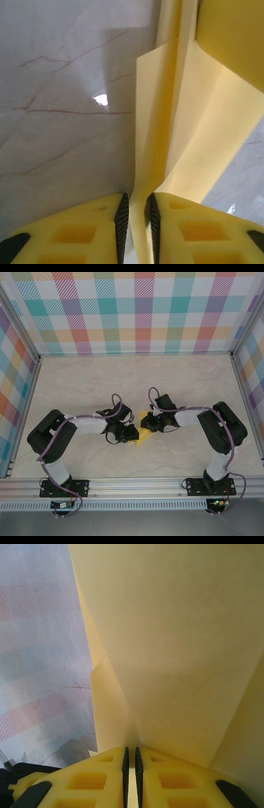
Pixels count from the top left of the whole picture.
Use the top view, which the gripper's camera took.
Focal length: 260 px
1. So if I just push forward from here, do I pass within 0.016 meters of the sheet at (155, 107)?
no
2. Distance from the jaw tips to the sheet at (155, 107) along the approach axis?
0.6 centimeters
